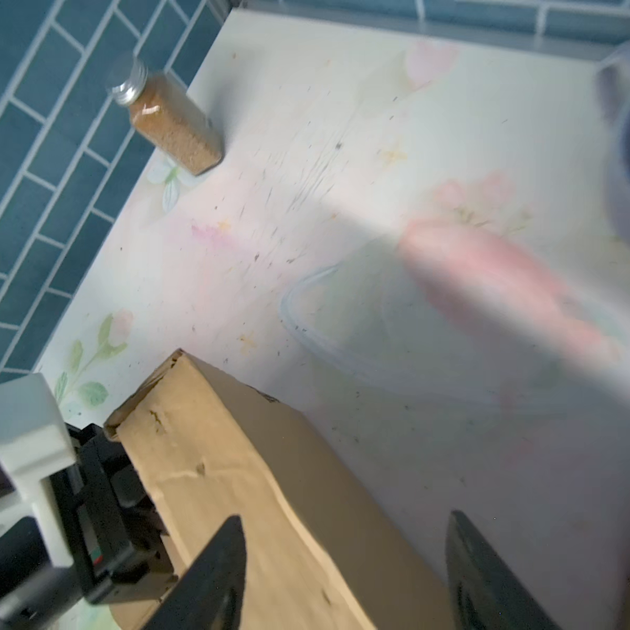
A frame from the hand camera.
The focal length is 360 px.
**Question:** If the gripper must move toward the spice jar, should it shift right or left in this view?
**Answer:** left

**Question:** Which side of the frame should the arm head for if it wants to avoid the spice jar: right or left?
**Answer:** right

